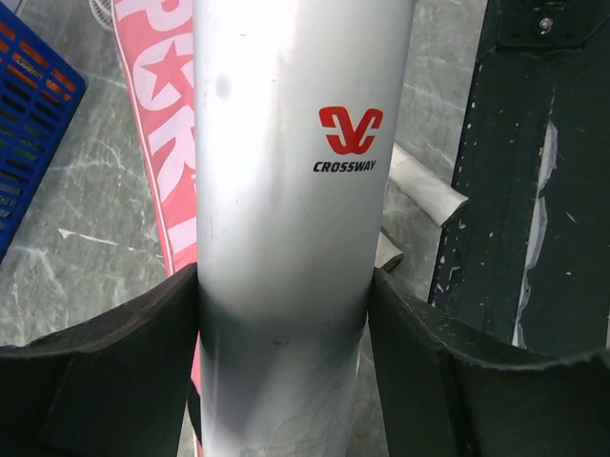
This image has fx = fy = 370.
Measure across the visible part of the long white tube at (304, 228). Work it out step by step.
True span: about 5.6 cm
Opposite edges: (197, 228), (378, 228)
Span in the image = 378 - 197 = 181 px
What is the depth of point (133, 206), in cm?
42.2
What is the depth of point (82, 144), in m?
0.476
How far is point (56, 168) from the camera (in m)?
0.479
